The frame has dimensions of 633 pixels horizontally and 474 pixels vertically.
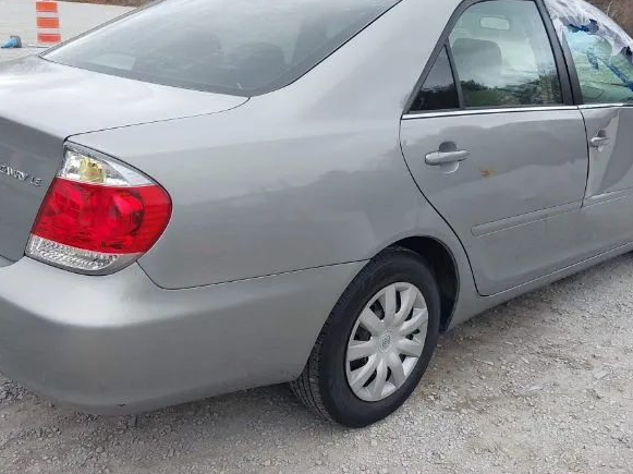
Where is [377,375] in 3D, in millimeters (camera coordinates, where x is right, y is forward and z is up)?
(230, 2793, -524)

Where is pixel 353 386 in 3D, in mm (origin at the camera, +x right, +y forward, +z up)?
(136, 2722, -551)

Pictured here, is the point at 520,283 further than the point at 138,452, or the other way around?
the point at 520,283

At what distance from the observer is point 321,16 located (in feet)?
9.35

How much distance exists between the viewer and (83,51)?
3.05 m

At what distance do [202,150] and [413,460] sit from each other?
1385mm

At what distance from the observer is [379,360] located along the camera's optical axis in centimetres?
279

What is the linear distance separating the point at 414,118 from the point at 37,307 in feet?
4.76

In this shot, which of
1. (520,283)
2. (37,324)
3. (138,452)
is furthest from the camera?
(520,283)

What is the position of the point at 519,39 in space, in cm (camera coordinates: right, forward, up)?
(90, 333, 87)

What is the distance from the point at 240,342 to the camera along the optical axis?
228 centimetres

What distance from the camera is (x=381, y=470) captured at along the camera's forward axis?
262cm

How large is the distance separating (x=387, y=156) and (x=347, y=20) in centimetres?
60

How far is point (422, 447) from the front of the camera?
2775mm

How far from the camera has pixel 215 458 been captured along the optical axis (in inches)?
103

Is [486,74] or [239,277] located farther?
[486,74]

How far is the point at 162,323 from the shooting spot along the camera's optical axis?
207 centimetres

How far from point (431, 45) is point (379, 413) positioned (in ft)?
4.68

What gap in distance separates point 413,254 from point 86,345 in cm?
131

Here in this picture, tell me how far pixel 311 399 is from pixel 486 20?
1.74 meters

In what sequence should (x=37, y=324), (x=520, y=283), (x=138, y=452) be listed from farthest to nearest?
1. (x=520, y=283)
2. (x=138, y=452)
3. (x=37, y=324)

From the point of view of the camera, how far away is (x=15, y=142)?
2151 millimetres

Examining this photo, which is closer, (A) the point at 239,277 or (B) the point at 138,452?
(A) the point at 239,277
